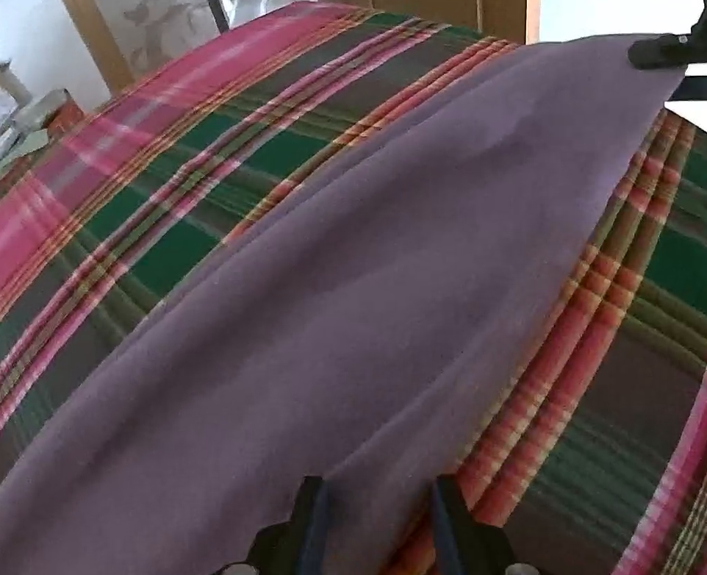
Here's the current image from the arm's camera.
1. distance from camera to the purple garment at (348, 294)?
155 mm.
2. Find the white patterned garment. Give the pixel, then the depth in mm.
White patterned garment not found.
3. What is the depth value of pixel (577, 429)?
120 mm.
